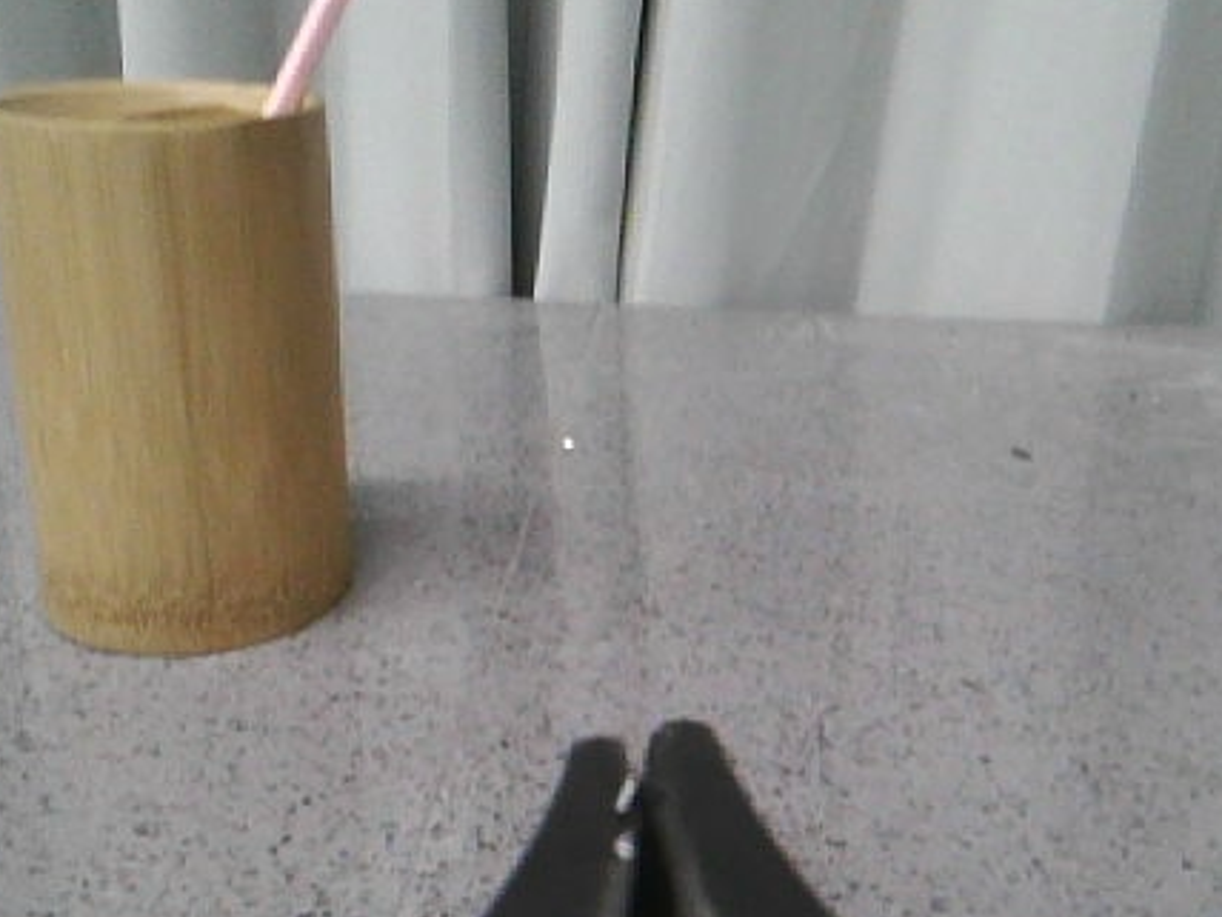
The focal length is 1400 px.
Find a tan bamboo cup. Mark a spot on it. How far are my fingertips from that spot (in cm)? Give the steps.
Where the fingertips would meet: at (669, 838), depth ≈ 11.7 cm
Tan bamboo cup: at (164, 215), depth ≈ 30.9 cm
Forward = object depth - fingertip depth = 30.9 - 11.7 = 19.2 cm
Right of the fingertips ≈ -10.5 cm
Down from the fingertips ≈ -8.4 cm
Distance = sqrt(forward^2 + right^2 + down^2) = sqrt(19.2^2 + (-10.5)^2 + (-8.4)^2) = 23.4 cm
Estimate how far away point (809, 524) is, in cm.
43.8
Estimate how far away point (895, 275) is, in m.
0.721
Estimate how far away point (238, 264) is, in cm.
32.0
